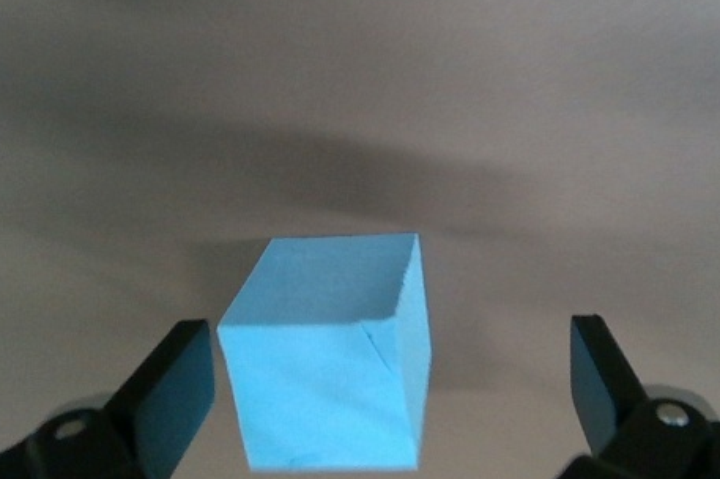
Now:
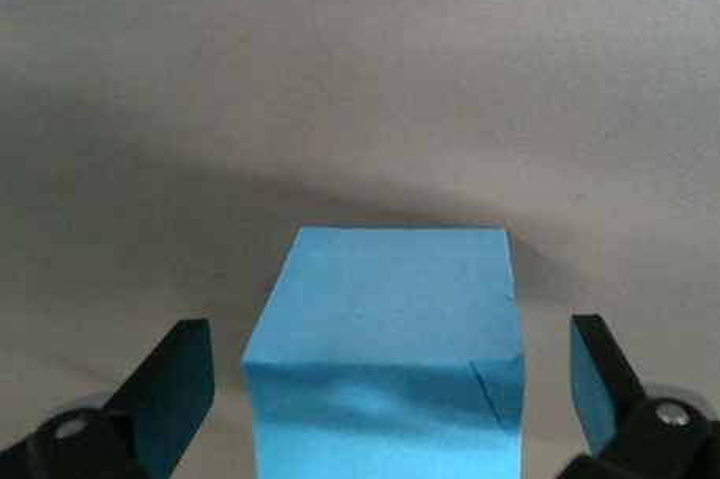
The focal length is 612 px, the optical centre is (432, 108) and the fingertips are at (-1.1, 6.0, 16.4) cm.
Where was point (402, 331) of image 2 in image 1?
[322, 307]
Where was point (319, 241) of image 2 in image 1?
[282, 248]
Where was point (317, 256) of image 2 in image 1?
[279, 258]
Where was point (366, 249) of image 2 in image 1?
[314, 252]
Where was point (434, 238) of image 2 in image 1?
[364, 242]
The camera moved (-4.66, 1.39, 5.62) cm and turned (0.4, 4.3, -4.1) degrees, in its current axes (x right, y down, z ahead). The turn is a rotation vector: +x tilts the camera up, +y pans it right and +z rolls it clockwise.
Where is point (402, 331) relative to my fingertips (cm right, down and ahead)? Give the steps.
Match in image 1: (322, 307)
Lens distortion: small
Corrected for the turn = (322, 307) rotated by (-0.4, -4.3, 4.1) degrees = (259, 305)
Shift in x = 259 - 402 = -143 px
Pixels from centre = 259 - 432 = -173 px
Depth = (focal length * move right - pixels from centre * move ahead) / shift = (612 * (-4.66) - (-173) * 5.62) / (-143) = (-2851.92 - (-972.26)) / (-143) = -1879.66 / (-143) = 13.1 cm
Right of the camera = (x - centre x) * depth / focal length = (402 - 432) * 13.1 / 612 = -0.6 cm
Down from the camera = (y - centre y) * depth / focal length = (331 - 108) * 13.1 / 612 = 4.8 cm
Offset = (right, down, depth) - fingertips = (-0.6, 4.8, 13.1) - (-1.1, 6.0, 16.4) = (0.5, -1.2, -3.3) cm
Between the fingers? maybe
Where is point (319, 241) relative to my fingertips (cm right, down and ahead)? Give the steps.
Match in image 1: (282, 248)
Lens distortion: small
Corrected for the turn = (282, 248) rotated by (-0.4, -4.3, 4.1) degrees = (222, 243)
Shift in x = 222 - 319 = -97 px
Pixels from centre = 222 - 432 = -210 px
Depth = (focal length * move right - pixels from centre * move ahead) / shift = (612 * (-4.66) - (-210) * 5.62) / (-97) = (-2851.92 - (-1180.2)) / (-97) = -1671.72 / (-97) = 17.2 cm
Right of the camera = (x - centre x) * depth / focal length = (319 - 432) * 17.2 / 612 = -3.2 cm
Down from the camera = (y - centre y) * depth / focal length = (241 - 108) * 17.2 / 612 = 3.7 cm
Offset = (right, down, depth) - fingertips = (-3.2, 3.7, 17.2) - (-1.1, 6.0, 16.4) = (-2.1, -2.3, 0.8) cm
Between the fingers? no
